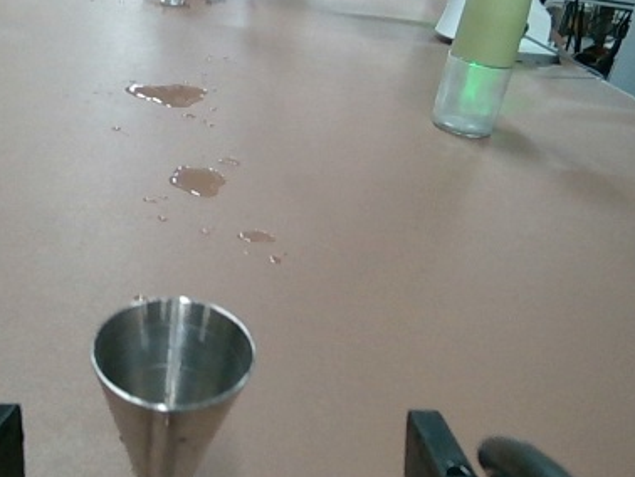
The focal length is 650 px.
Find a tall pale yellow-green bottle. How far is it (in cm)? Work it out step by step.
Pixel: (491, 29)
Edges: (462, 14), (523, 33)
Size in pixels = √((523 - 462)² + (33 - 14)²) = 64 px
True size ≈ 6.8 cm
Distance from the camera = focal length · true size / size in pixels = 650 · 6.8 / 64 = 69.1 cm
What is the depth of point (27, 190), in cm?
49.5
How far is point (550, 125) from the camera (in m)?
0.830
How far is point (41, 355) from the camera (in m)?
0.342
